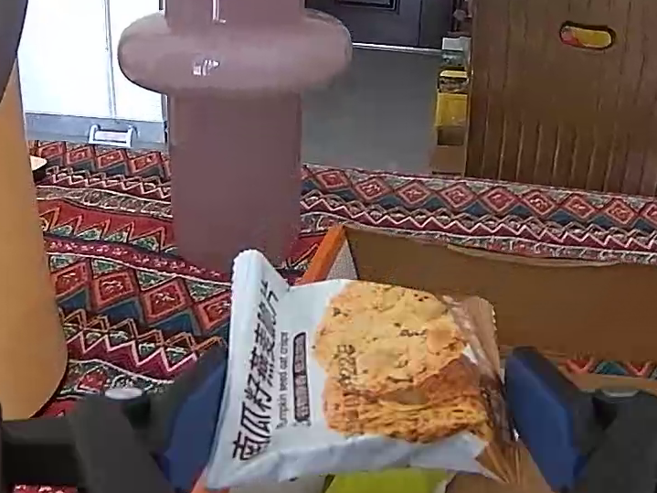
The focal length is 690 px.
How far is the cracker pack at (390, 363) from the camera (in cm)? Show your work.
True size ≈ 5.5 cm
Endpoints: (227, 370), (499, 360)
Size in pixels = √((499 − 227)² + (370 − 360)²) = 272 px
Depth = focal length × true size / size in pixels = 690 × 5.5 / 272 = 14.0 cm
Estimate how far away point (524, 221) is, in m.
0.539
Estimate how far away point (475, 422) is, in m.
0.122
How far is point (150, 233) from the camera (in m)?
0.482
